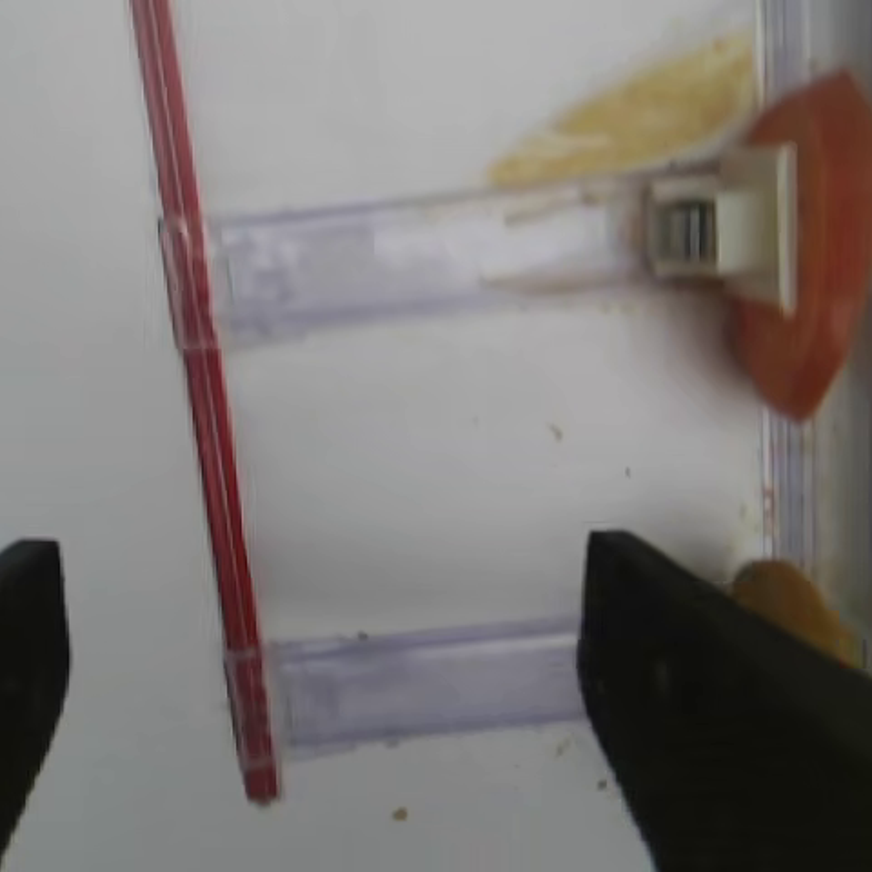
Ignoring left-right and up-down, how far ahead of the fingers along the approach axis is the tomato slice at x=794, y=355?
9.4 cm

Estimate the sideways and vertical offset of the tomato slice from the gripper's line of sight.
Right by 11.1 cm / up by 0.2 cm

